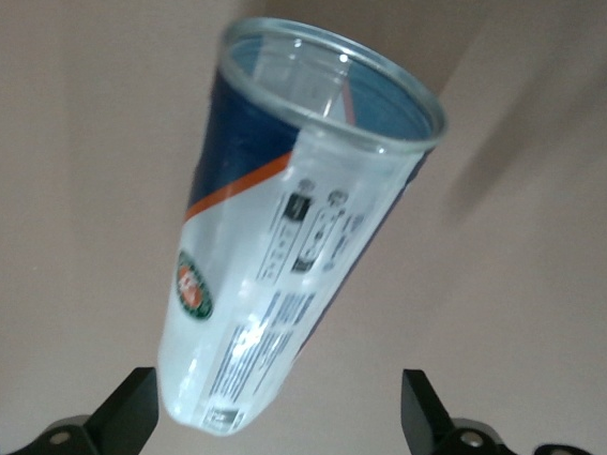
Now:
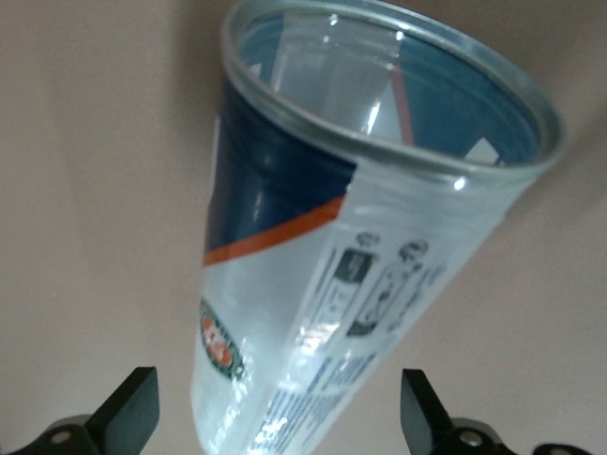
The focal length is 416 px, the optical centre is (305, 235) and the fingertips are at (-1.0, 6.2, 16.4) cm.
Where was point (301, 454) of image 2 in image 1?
[253, 405]
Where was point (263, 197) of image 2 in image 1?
[236, 154]
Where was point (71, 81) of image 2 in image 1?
[86, 73]
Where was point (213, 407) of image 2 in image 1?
[180, 356]
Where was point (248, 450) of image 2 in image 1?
[206, 398]
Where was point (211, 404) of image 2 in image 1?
[178, 353]
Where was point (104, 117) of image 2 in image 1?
[110, 105]
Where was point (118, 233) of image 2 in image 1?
[106, 209]
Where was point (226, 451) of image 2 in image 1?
[186, 401]
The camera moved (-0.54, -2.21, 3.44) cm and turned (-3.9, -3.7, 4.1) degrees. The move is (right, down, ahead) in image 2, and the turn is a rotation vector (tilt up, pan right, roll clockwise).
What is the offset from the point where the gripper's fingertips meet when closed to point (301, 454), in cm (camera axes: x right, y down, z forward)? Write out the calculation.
In image 1: (253, 405)
Lens distortion: small
Corrected for the turn = (253, 405) rotated by (3.9, 3.7, -4.1) degrees = (292, 374)
Parallax in y = 374 - 454 = -80 px
Pixels from centre = 374 - 235 = 139 px
Depth = (focal length * move down - pixels from centre * move ahead) / parallax = (416 * (-2.21) - 139 * 3.44) / (-80) = (-919.36 - 478.16) / (-80) = -1397.52 / (-80) = 17.5 cm
Right of the camera = (x - centre x) * depth / focal length = (301 - 305) * 17.5 / 416 = -0.2 cm
Down from the camera = (y - centre y) * depth / focal length = (454 - 235) * 17.5 / 416 = 9.2 cm
Offset = (right, down, depth) - fingertips = (-0.2, 9.2, 17.5) - (-1.0, 6.2, 16.4) = (0.8, 3.0, 1.1) cm
Between the fingers? no
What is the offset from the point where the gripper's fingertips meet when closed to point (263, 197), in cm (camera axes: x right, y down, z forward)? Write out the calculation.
In image 1: (236, 154)
Lens distortion: small
Corrected for the turn = (236, 154) rotated by (3.9, 3.7, -4.1) degrees = (256, 129)
Parallax in y = 129 - 197 = -68 px
Pixels from centre = 129 - 235 = -106 px
Depth = (focal length * move down - pixels from centre * move ahead) / parallax = (416 * (-2.21) - (-106) * 3.44) / (-68) = (-919.36 - (-364.64)) / (-68) = -554.72 / (-68) = 8.2 cm
Right of the camera = (x - centre x) * depth / focal length = (263 - 305) * 8.2 / 416 = -0.8 cm
Down from the camera = (y - centre y) * depth / focal length = (197 - 235) * 8.2 / 416 = -0.7 cm
Offset = (right, down, depth) - fingertips = (-0.8, -0.7, 8.2) - (-1.0, 6.2, 16.4) = (0.2, -6.9, -8.2) cm
Between the fingers? no
